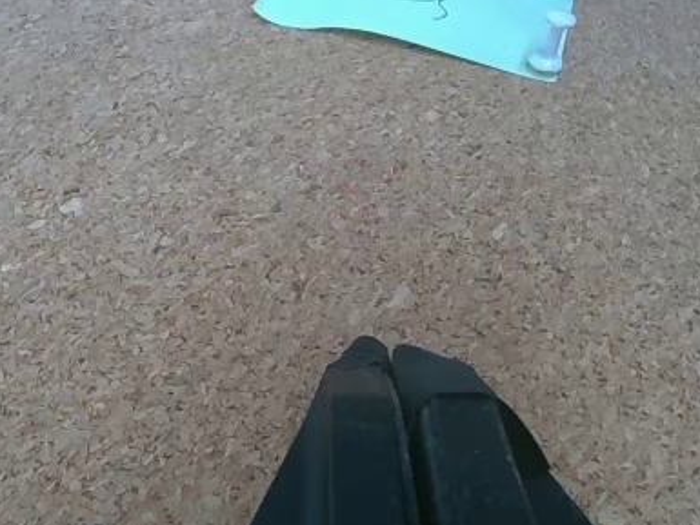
What is the distance between the camera and pixel (595, 195)?
(1) 5.6cm
(2) 3.6cm
(3) 13.8cm
(4) 8.8cm
3
Tell me the distance from the camera to pixel (93, 88).
(1) 71.5cm
(2) 15.2cm
(3) 33.0cm
2
Quick one: depth of pixel (39, 504)?
(1) 15.9cm
(2) 8.8cm
(3) 4.9cm
(4) 2.7cm
2
What distance separates pixel (564, 149) from the camera?
(1) 21.9cm
(2) 14.7cm
2
Say the depth of pixel (210, 346).
(1) 10.7cm
(2) 22.6cm
(3) 47.7cm
1
What's the distance to pixel (19, 128) from the camera position?
(1) 14.1cm
(2) 23.2cm
1
Depth of pixel (57, 277) from the viewer?
(1) 2.8cm
(2) 5.6cm
(3) 11.5cm
(4) 23.5cm
3
Could you work out the distance between pixel (19, 128) and pixel (210, 346)?
(1) 6.8cm
(2) 4.1cm
(3) 11.3cm
(4) 18.6cm
1
